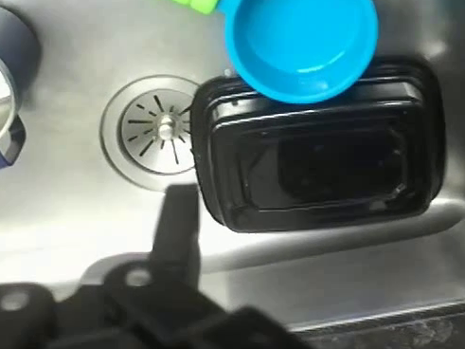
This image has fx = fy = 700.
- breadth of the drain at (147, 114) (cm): 8
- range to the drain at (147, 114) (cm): 61
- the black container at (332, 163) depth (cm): 58
